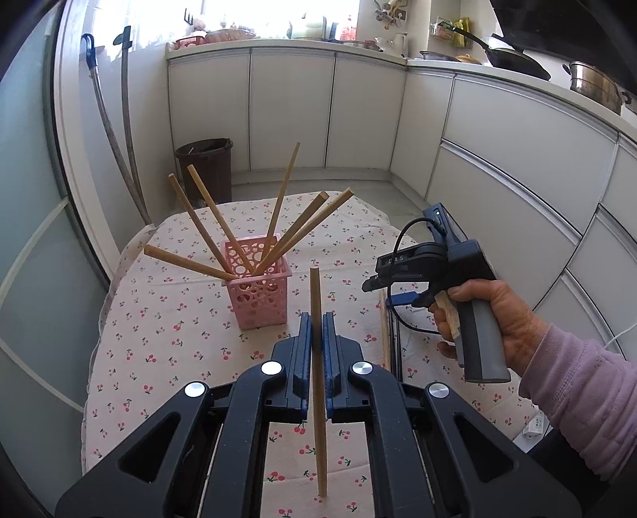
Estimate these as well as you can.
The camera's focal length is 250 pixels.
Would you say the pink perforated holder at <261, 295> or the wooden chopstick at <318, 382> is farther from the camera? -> the pink perforated holder
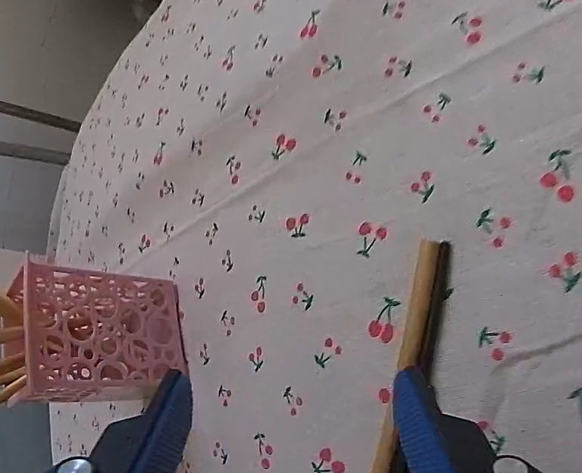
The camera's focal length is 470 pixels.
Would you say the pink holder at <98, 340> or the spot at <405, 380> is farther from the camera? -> the pink holder at <98, 340>
